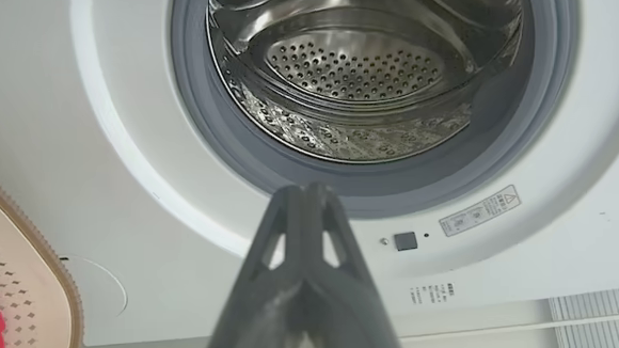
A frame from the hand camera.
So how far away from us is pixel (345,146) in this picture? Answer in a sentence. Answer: Along the camera's viewing axis, pixel (345,146) is 574 millimeters out.
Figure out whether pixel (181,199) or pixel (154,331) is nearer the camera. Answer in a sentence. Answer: Of pixel (154,331) and pixel (181,199), nearest the camera position is pixel (181,199).
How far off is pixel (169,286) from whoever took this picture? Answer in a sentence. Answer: The camera depth at pixel (169,286) is 625 millimeters.
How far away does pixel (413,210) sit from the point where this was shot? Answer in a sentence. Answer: Measured from the camera, pixel (413,210) is 550 millimeters away.
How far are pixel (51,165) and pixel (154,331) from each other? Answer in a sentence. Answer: A straight line from pixel (51,165) to pixel (154,331) would be 260 millimeters long.
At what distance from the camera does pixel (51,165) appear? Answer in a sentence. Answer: As far as I can tell, pixel (51,165) is 540 millimeters from the camera.
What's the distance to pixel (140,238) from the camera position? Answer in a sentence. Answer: The z-distance from the camera to pixel (140,238) is 586 millimeters.
